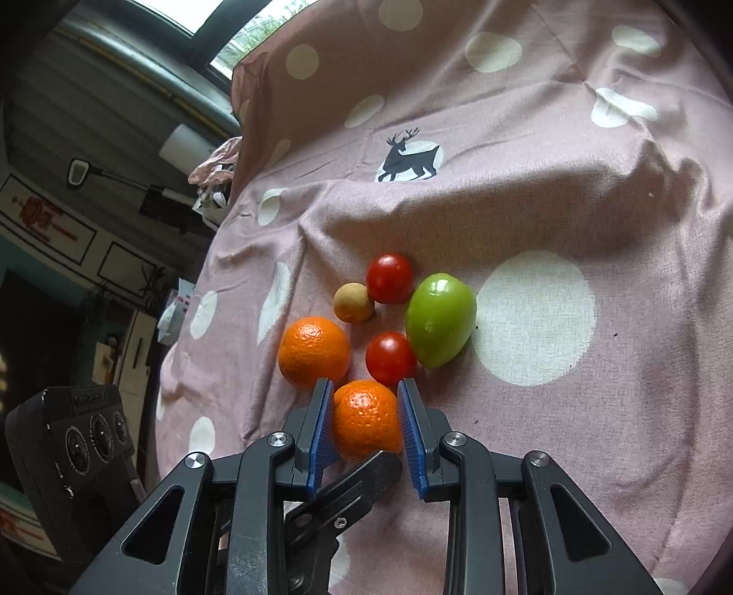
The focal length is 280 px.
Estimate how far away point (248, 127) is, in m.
0.43
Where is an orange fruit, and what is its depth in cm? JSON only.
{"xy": [314, 350], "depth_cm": 15.5}
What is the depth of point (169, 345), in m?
0.90
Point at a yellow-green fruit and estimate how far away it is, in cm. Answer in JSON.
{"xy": [352, 302], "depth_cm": 17.3}
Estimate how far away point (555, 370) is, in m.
0.11
